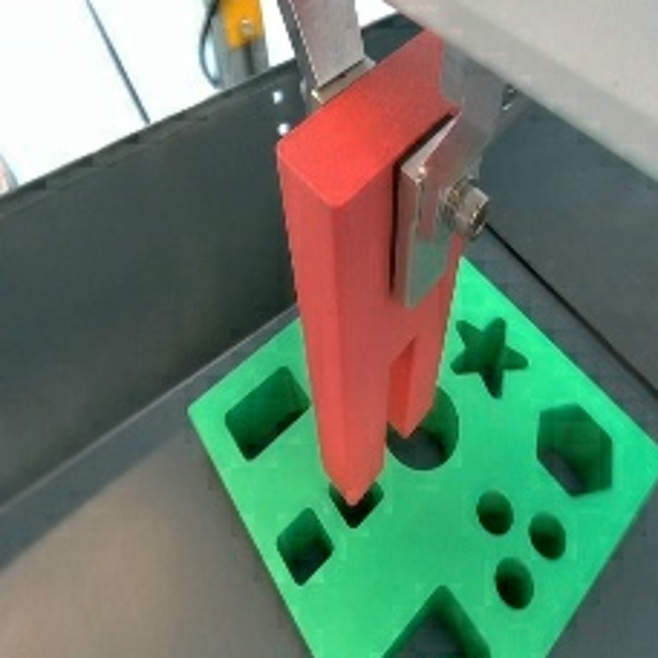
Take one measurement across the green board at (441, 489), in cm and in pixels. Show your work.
Real size ≈ 23.8 cm
Endpoints: (275, 577), (609, 401)
Size in pixels = sqrt((609 - 275)^2 + (577 - 401)^2) = 378 px
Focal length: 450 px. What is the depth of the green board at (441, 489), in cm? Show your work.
Distance from the camera = focal length * real size / size in pixels = 450 * 23.8 / 378 = 28.3 cm
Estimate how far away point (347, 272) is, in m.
0.126
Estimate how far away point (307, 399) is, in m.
0.321
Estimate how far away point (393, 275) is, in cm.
14.3
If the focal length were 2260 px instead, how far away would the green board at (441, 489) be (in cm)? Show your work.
Distance from the camera = focal length * real size / size in pixels = 2260 * 23.8 / 378 = 142.3 cm
